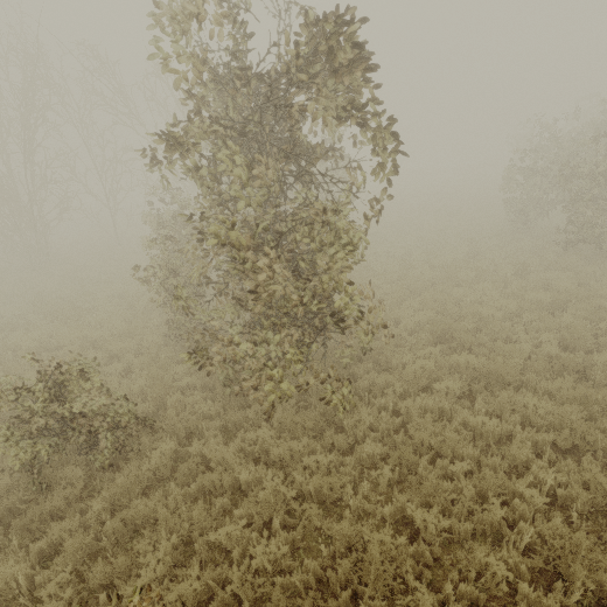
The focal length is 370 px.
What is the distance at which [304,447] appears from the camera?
6402 millimetres

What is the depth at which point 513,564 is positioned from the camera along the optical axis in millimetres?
4260

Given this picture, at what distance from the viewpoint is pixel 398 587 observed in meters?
4.10

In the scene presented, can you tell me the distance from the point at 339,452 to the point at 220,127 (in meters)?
5.65

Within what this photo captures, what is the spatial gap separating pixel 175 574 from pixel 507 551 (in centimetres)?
432

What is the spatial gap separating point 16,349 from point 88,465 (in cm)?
740

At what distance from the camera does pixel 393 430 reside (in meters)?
7.07

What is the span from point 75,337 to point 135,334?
176 centimetres

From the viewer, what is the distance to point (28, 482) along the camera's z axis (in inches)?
230

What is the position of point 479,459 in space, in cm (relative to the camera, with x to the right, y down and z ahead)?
(302, 268, 614)

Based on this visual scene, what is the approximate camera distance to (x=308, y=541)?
5.17 m

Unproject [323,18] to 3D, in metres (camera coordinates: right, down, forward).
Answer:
(0.25, -3.32, 4.55)

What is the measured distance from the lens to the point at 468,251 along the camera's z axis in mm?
16566

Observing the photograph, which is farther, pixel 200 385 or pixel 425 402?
pixel 200 385

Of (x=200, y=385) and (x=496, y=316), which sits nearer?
(x=200, y=385)

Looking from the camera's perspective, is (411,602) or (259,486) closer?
(411,602)

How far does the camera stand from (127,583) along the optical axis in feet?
15.0

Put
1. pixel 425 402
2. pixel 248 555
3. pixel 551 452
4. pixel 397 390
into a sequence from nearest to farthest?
pixel 248 555
pixel 551 452
pixel 425 402
pixel 397 390

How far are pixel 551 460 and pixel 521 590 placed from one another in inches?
103

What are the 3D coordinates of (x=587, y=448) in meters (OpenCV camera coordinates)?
(4.64, 2.37, 5.77)

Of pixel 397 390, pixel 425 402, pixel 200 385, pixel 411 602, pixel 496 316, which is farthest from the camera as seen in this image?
pixel 496 316

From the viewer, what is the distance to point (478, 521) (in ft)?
16.4
